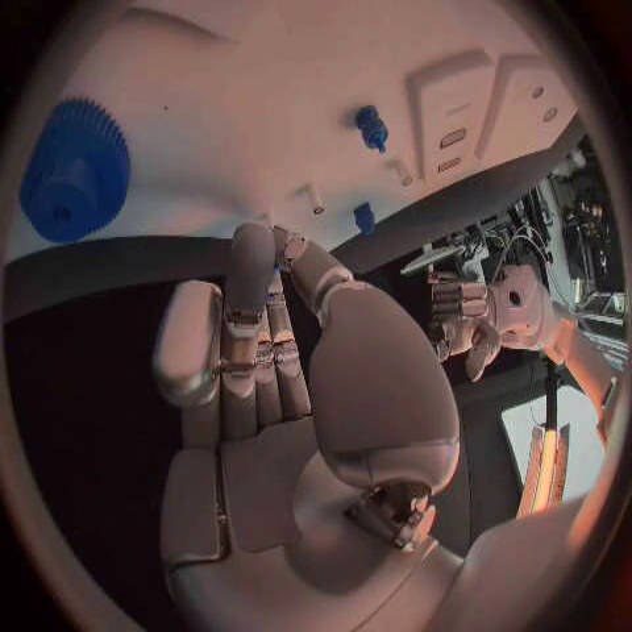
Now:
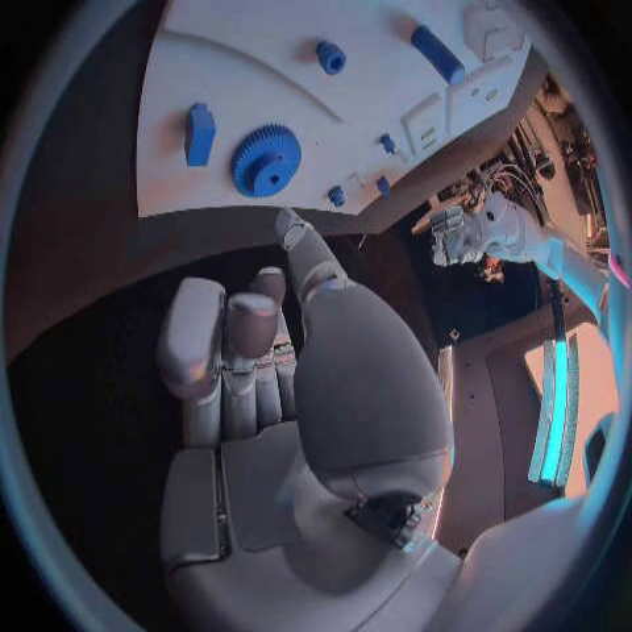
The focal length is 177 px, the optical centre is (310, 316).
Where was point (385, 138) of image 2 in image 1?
[367, 116]
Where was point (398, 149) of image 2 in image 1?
[393, 151]
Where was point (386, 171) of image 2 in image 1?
[372, 194]
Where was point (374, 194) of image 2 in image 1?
[351, 228]
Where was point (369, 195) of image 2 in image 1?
[343, 228]
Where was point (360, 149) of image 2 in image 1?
[305, 128]
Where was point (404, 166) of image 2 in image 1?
[403, 193]
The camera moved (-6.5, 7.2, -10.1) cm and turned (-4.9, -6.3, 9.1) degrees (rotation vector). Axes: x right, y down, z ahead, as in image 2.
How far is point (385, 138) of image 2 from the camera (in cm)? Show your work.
Same point in image 1: (367, 116)
Lens distortion: too large to triangulate
Depth by eye: about 15.6 cm
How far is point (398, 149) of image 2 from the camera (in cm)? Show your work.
Same point in image 1: (393, 151)
Lens distortion: too large to triangulate
Depth by eye: about 19.1 cm
